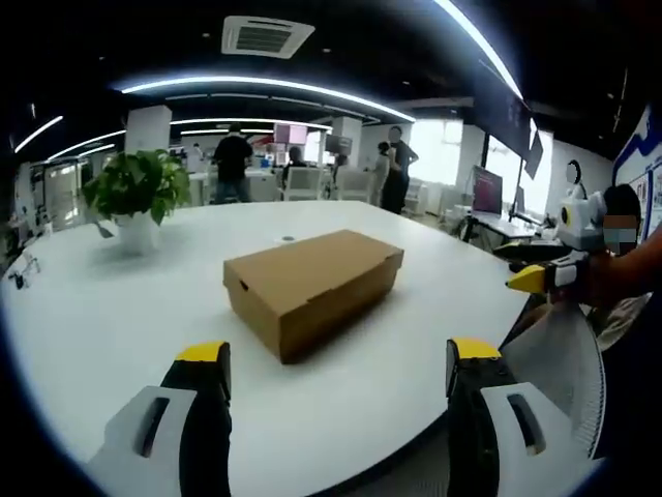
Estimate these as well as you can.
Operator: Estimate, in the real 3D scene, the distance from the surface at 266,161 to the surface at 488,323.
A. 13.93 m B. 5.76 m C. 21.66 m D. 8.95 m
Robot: B.
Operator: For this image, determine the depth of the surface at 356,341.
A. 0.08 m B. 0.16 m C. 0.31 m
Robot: C.
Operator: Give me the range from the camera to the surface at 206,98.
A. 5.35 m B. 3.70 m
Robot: B.
